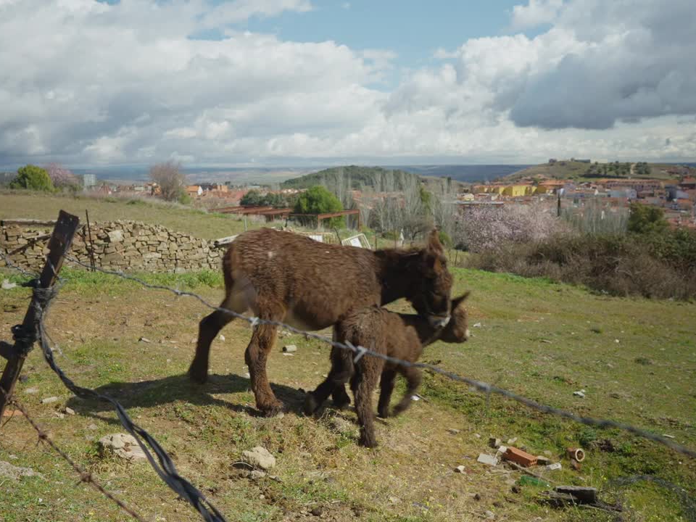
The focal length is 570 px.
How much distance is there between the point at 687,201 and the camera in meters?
62.4

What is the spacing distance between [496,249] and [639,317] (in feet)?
45.3

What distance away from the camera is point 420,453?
7.06 metres

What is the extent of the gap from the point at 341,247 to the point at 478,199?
232 feet

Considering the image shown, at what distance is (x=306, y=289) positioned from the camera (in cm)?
705

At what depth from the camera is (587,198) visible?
2490 inches

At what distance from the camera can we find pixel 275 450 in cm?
637

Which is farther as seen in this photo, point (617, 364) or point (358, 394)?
point (617, 364)

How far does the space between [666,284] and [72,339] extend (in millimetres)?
23835

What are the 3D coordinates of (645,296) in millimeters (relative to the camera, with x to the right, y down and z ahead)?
(12688, 1535, 24935)

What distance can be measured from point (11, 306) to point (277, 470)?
28.0 feet

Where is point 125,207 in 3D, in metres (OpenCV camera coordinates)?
(-13.75, -3.28, 34.17)

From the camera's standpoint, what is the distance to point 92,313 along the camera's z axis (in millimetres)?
11576

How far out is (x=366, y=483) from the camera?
5.91 m

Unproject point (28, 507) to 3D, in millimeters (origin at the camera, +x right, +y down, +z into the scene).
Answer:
(-2468, 1901, 4242)

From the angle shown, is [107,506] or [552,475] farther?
[552,475]

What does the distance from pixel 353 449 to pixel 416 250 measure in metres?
2.74

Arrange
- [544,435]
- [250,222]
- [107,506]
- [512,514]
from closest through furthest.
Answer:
[107,506] → [512,514] → [544,435] → [250,222]

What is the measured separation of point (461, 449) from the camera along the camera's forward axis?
7518 mm

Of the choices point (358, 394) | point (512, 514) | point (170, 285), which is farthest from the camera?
point (170, 285)

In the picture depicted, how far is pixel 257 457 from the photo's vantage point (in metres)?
5.92

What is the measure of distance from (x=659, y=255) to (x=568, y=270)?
3.99 m

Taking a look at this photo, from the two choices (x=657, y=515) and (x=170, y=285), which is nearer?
(x=657, y=515)
